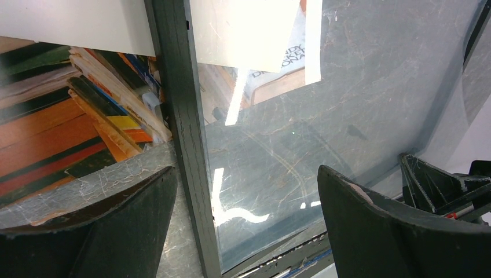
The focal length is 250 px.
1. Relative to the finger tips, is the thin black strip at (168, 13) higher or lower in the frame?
Higher.
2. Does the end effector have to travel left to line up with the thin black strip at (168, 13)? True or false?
True.
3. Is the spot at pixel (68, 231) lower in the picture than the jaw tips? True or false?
True.
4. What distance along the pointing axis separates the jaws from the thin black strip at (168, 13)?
4.5 cm.
